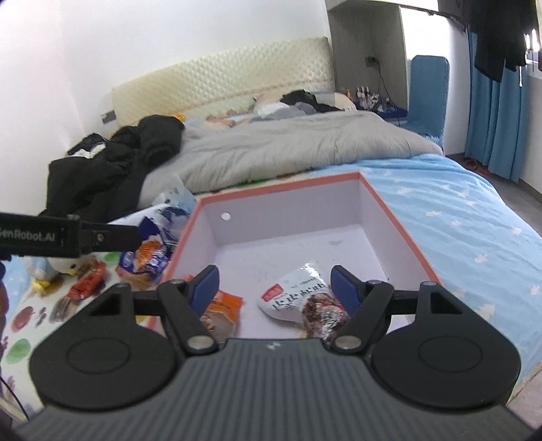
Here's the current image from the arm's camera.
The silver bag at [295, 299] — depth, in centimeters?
33.2 centimeters
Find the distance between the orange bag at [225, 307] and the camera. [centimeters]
33.3 centimeters
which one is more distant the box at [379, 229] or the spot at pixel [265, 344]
the box at [379, 229]
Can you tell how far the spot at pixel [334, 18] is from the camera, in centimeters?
149.1 centimeters
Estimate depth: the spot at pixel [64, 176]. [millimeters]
611 millimeters
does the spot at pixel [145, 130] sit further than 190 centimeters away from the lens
no
